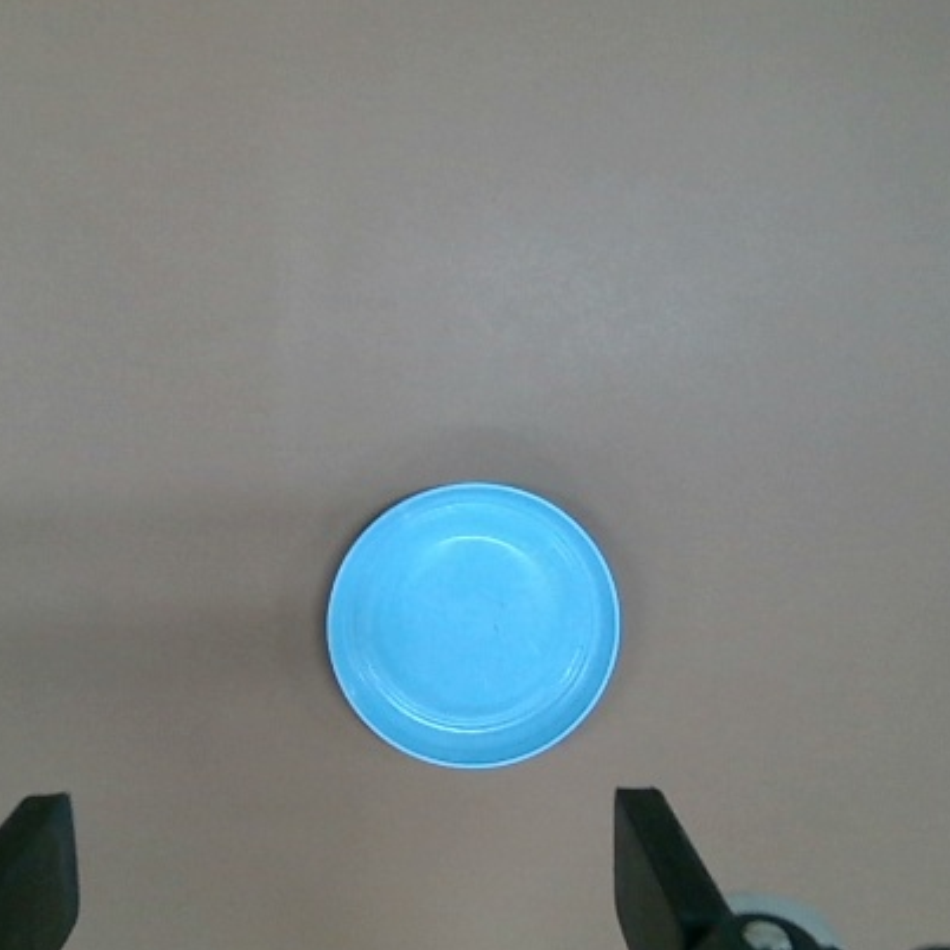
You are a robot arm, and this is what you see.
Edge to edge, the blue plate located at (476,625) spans 19.7 cm.
